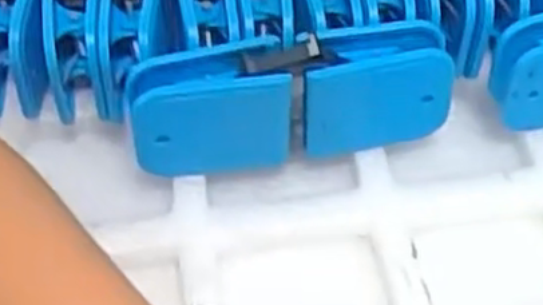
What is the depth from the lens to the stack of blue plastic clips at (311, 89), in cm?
34.7
